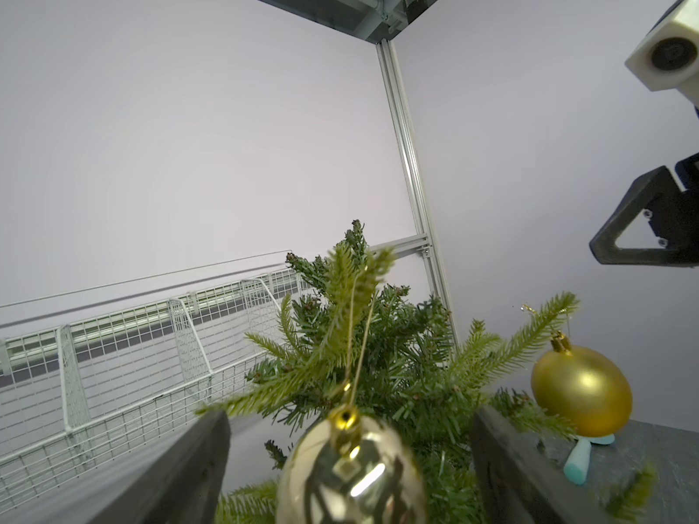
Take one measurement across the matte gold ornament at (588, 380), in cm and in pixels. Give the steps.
Real size ≈ 5.0 cm
Opposite edges: (562, 416), (606, 357)
Size in the image = sqrt((606 - 562)^2 + (416 - 357)^2) = 74 px
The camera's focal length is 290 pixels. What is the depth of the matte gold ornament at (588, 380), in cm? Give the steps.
Depth = focal length * real size / size in the image = 290 * 5.0 / 74 = 19.6 cm
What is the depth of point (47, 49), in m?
0.39
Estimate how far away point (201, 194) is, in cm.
48.7
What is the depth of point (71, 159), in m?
0.39
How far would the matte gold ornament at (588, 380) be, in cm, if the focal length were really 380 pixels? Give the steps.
Depth = focal length * real size / size in the image = 380 * 5.0 / 74 = 25.7 cm
